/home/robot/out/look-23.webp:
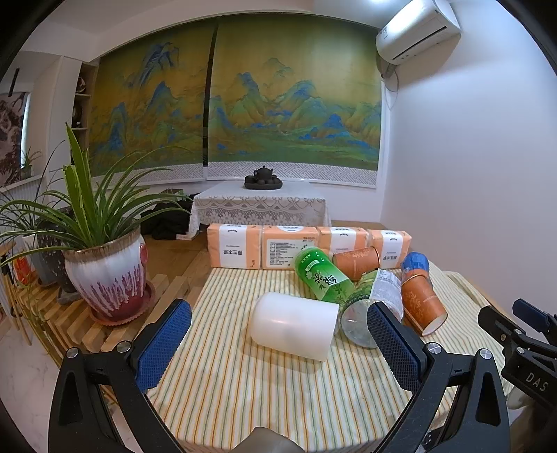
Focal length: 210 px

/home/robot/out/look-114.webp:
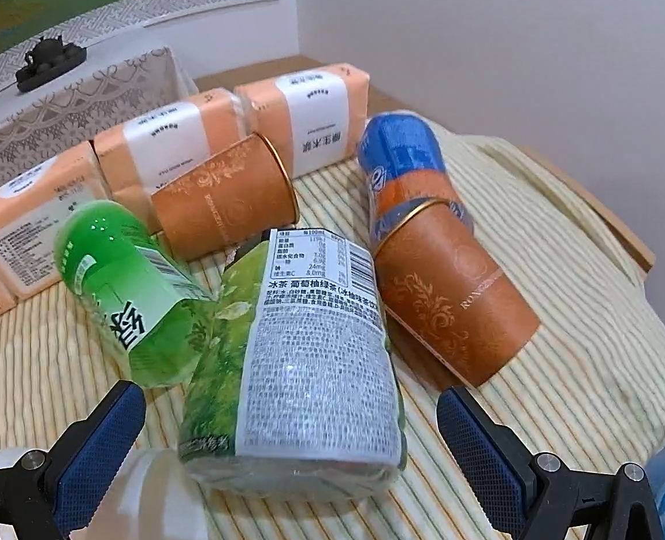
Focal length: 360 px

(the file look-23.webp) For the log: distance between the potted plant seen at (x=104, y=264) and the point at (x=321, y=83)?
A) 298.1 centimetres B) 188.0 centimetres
B
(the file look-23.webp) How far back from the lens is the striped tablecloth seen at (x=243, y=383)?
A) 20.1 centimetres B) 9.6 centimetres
A
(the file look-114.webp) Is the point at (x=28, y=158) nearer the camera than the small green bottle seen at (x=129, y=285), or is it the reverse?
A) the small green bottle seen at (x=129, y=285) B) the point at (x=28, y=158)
A
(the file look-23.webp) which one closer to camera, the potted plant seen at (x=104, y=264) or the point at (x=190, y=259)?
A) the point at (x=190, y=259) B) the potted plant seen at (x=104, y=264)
B
